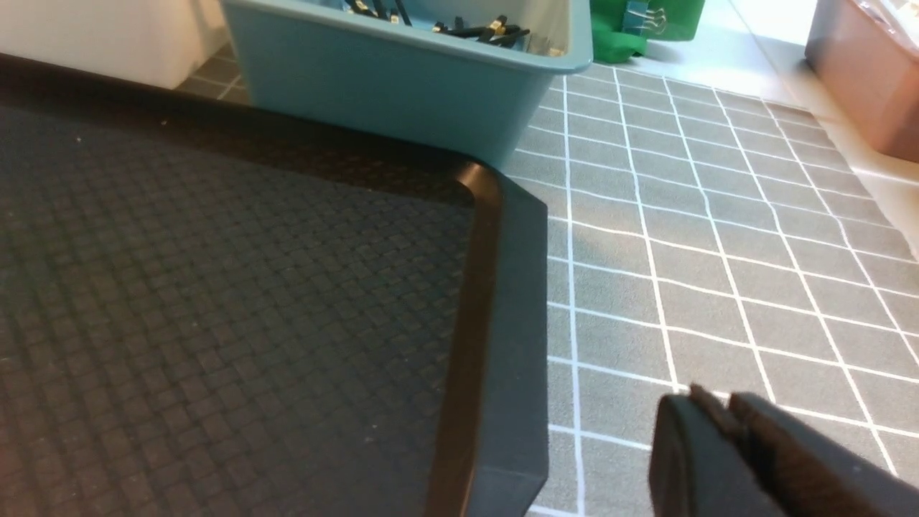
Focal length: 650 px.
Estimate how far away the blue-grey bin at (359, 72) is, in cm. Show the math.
Real size ≈ 18.4 cm
Edges: (247, 83), (549, 83)
Size in the image = 549 - 247 = 302 px
Depth = focal length * real size / size in the image = 650 * 18.4 / 302 = 39.6 cm
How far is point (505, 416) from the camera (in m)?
0.225
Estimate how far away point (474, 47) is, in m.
0.351
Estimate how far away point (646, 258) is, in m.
0.386
